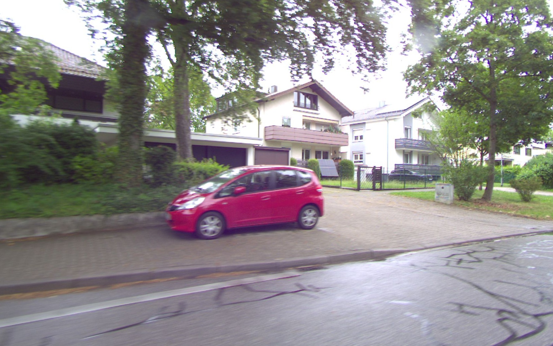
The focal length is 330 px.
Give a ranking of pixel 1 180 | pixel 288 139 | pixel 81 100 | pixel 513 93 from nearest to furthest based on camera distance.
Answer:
pixel 1 180
pixel 513 93
pixel 81 100
pixel 288 139

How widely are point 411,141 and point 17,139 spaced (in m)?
37.0

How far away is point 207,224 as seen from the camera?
697 cm

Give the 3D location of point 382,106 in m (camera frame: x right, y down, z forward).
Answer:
(13.63, -8.27, 42.66)

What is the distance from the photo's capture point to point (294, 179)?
8.86 metres

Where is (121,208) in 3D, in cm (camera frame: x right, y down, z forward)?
(-375, 83, 795)

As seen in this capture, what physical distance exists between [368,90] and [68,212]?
8365 mm

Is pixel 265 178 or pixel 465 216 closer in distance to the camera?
pixel 265 178

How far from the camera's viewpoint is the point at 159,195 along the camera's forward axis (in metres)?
8.62

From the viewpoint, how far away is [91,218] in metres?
7.61

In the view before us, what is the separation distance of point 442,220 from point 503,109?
28.8ft

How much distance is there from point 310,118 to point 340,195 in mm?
21348

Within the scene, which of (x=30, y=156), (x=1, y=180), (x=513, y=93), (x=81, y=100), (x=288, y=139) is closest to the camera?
(x=1, y=180)

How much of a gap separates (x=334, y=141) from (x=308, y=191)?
26480 mm

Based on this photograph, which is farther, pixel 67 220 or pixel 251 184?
pixel 251 184

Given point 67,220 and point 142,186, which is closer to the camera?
point 67,220

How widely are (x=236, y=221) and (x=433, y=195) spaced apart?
11.5 metres

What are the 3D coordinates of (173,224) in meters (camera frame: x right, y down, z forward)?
(-2.19, 1.05, 6.99)

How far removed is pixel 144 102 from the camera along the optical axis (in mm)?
8987

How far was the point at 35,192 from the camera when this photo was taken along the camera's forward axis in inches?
311

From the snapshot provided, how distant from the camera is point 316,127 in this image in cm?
3574

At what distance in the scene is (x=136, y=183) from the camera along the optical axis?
30.2ft

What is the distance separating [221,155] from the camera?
19899 millimetres
